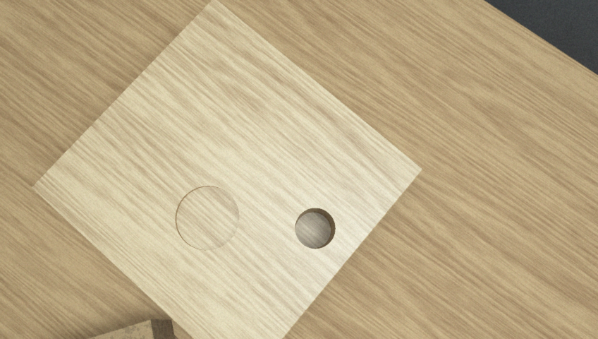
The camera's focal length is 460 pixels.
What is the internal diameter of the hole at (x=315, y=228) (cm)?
Approximately 2.7cm.
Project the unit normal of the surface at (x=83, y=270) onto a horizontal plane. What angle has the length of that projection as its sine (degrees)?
Approximately 0°.
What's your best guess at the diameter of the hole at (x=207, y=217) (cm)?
Approximately 4.2cm.
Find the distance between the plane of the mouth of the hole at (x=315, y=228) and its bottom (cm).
Approximately 4.4cm.
